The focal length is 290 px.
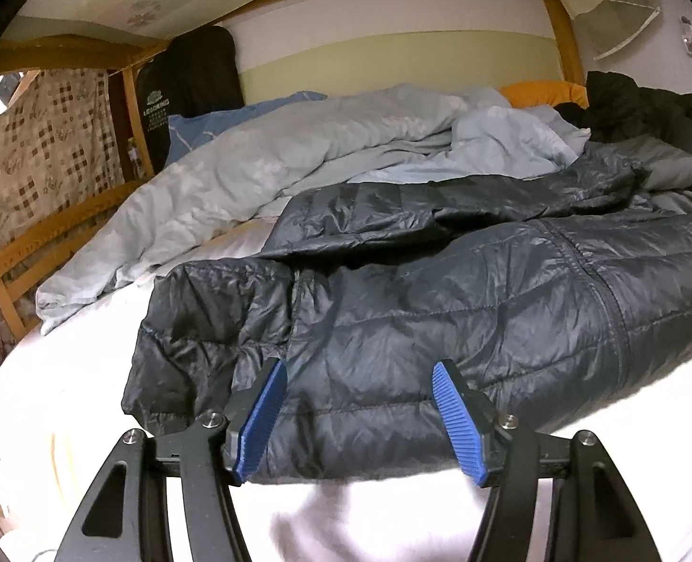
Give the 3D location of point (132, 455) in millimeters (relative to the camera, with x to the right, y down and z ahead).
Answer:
(-59, 47, 53)

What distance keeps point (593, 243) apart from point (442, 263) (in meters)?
0.10

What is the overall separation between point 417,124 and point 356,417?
783mm

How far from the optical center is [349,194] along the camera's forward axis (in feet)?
0.98

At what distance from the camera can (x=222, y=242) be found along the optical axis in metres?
0.55

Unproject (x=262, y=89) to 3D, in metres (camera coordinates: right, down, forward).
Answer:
(-0.337, -0.760, 0.948)

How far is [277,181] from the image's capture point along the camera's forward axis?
25.68 inches

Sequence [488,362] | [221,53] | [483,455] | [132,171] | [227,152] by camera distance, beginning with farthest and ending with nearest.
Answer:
1. [132,171]
2. [221,53]
3. [227,152]
4. [488,362]
5. [483,455]

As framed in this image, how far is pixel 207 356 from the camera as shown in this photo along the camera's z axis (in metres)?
0.15

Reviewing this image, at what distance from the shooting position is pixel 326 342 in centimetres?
14.0

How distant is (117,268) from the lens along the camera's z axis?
1.616 ft

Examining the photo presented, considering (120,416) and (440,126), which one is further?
(440,126)

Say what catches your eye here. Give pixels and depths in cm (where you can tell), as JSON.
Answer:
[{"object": "wooden bunk bed", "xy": [560, 33]}, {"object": "rumpled light blue duvet", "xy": [311, 147], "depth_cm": 65.1}, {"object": "navy puffer jacket", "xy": [453, 313], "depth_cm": 13.2}]

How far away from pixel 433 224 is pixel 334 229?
3.62 inches

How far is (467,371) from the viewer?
112 millimetres

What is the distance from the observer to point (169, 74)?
2.679 ft

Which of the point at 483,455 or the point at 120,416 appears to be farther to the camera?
the point at 120,416

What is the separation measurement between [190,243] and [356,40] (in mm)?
966
